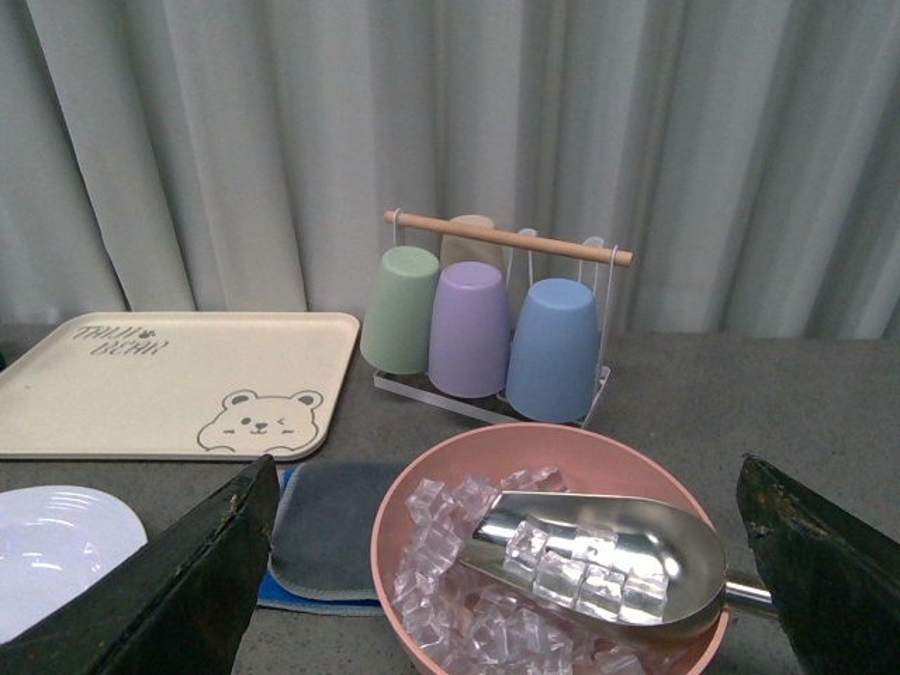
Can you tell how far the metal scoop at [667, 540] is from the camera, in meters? About 0.312 meters from the camera.
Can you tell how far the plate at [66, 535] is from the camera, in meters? About 0.425 meters from the camera.
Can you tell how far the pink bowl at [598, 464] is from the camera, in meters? About 0.397 meters from the camera.
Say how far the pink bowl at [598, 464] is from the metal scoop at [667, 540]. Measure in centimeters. Roughly 9.0 centimeters in a straight line.
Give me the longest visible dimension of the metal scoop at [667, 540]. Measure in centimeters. Estimated 13.8 centimeters.
